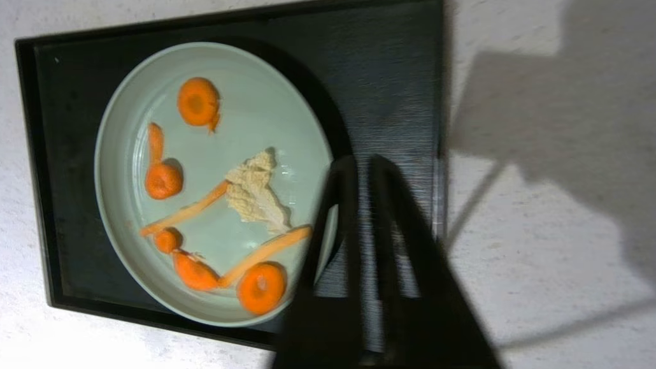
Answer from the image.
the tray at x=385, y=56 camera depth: 25.2 cm
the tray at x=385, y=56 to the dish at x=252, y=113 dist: 9.6 cm
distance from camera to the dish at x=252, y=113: 28.1 cm
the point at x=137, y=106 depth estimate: 30.5 cm
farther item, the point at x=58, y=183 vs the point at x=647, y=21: The point at x=58, y=183
